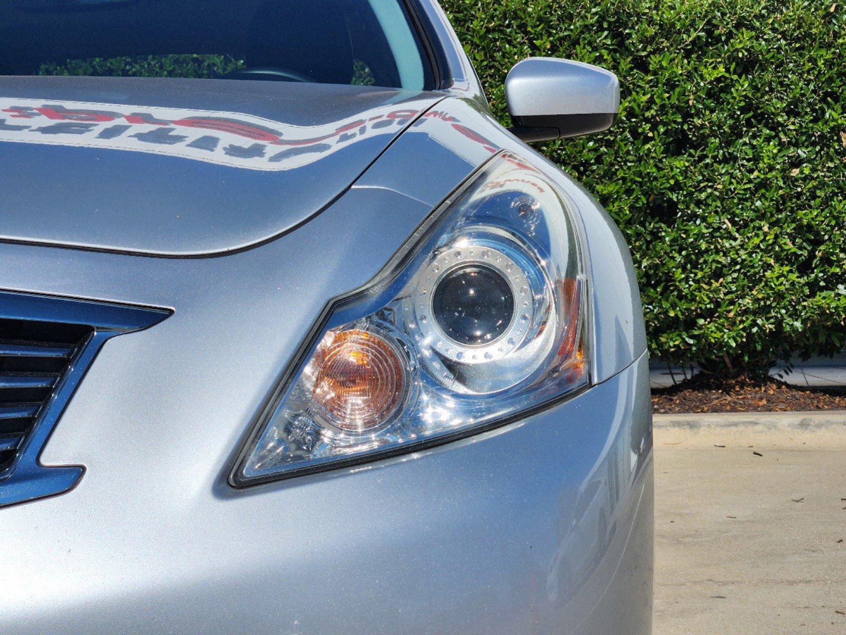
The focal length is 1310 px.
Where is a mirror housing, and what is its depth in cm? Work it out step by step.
Position in the image: (560, 98)
Edges: (505, 98), (619, 98)
Span in pixels = 619 - 505 = 114 px
Physical span ≈ 18.5 cm
Depth = focal length × physical span / span in pixels = 1310 × 18.5 / 114 = 212.6 cm
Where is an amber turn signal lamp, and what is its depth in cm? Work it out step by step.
Position in the image: (358, 380)
Edges: (358, 328), (360, 433)
Span in pixels = √((360 - 358)² + (433 - 328)²) = 105 px
Physical span ≈ 10.1 cm
Depth = focal length × physical span / span in pixels = 1310 × 10.1 / 105 = 126.0 cm
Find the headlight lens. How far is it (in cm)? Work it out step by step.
Position in the image: (440, 334)
Edges: (237, 484), (572, 225)
Span in pixels = √((572 - 237)² + (484 - 225)²) = 423 px
Physical span ≈ 41.8 cm
Depth = focal length × physical span / span in pixels = 1310 × 41.8 / 423 = 129.5 cm
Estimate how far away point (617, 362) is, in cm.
135.2
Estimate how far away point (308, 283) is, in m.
1.254
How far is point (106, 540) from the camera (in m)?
1.139
